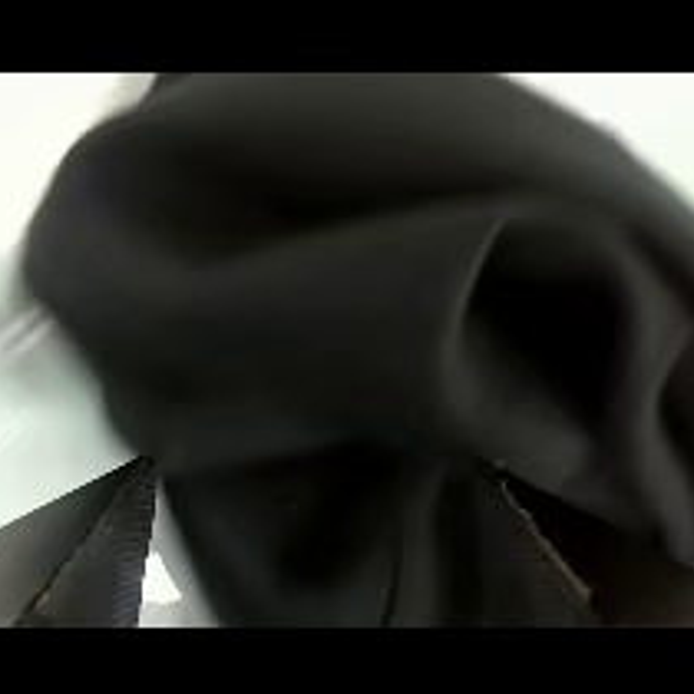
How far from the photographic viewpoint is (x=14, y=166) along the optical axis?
0.565 ft

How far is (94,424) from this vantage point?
0.193 metres

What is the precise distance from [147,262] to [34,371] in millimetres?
38

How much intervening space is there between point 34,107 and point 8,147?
1.1cm

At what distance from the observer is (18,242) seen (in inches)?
6.88

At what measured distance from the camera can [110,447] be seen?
19.6 centimetres

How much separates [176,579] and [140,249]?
0.091 meters

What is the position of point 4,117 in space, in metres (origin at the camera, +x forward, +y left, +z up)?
(0.169, 0.073, 0.049)

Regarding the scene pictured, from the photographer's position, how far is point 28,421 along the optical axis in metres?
0.182

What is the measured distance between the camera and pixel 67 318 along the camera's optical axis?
0.591 ft

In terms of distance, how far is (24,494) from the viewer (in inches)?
7.21

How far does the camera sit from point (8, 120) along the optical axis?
17.0cm

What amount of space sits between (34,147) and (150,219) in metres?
0.030

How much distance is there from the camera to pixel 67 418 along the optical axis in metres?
0.189

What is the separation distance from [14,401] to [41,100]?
2.66 inches

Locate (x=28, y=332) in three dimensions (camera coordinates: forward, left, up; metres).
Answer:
(0.179, 0.073, 0.003)

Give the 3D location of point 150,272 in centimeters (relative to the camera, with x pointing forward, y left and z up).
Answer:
(17.4, 4.3, 1.6)

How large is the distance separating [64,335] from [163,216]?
0.122 ft
